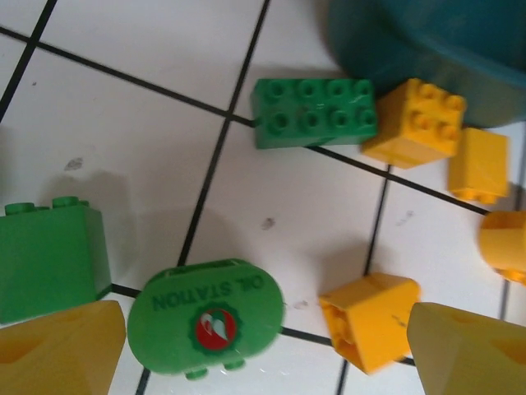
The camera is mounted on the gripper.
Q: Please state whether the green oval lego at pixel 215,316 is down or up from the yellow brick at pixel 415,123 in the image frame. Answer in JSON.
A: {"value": "down"}
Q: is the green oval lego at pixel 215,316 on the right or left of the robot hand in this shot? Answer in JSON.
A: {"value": "left"}
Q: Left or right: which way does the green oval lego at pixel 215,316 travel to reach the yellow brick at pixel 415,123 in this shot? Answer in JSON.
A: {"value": "right"}
